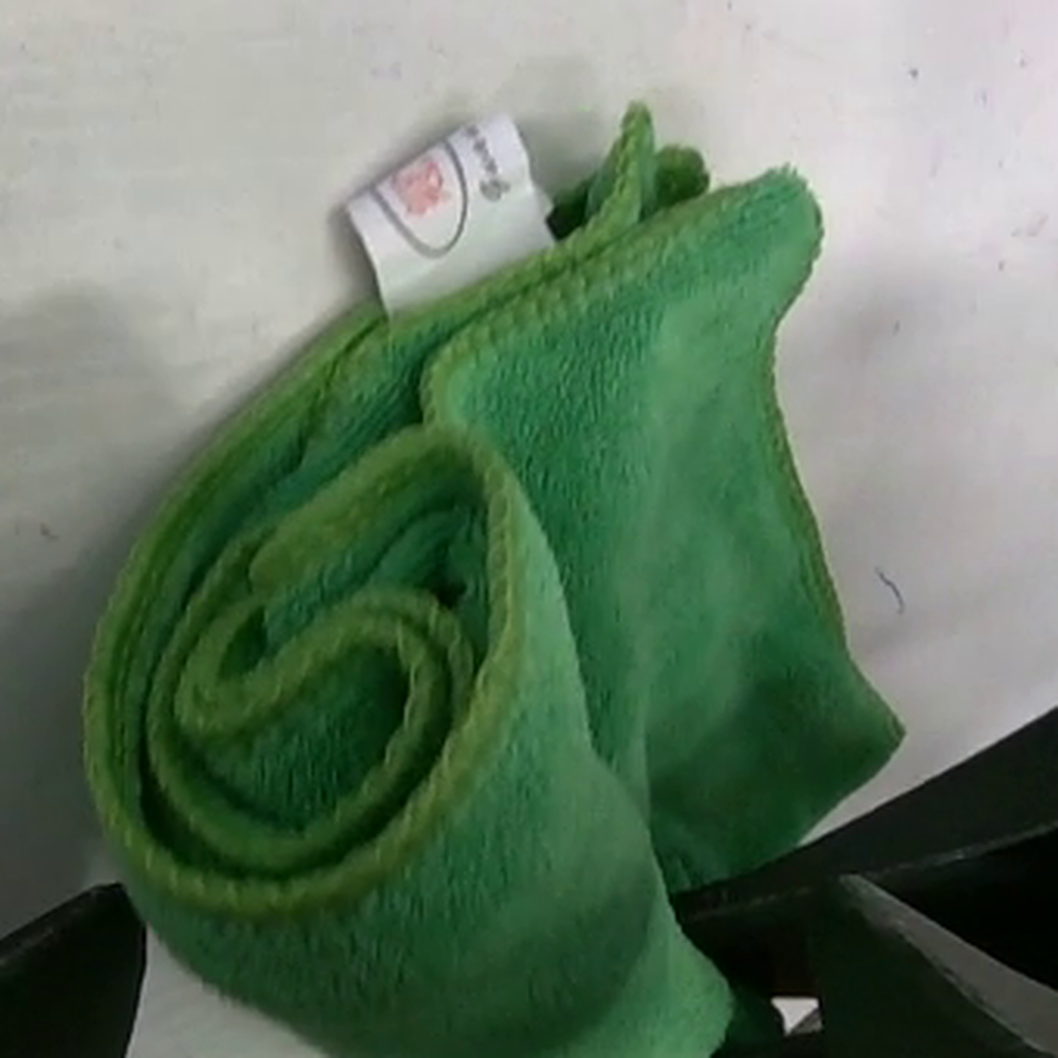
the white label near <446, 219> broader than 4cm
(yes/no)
no
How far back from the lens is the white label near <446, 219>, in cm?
roughly 15.4cm
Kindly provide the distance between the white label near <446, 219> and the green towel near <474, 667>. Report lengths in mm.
roughly 65mm
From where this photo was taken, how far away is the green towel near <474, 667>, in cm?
roughly 12.4cm
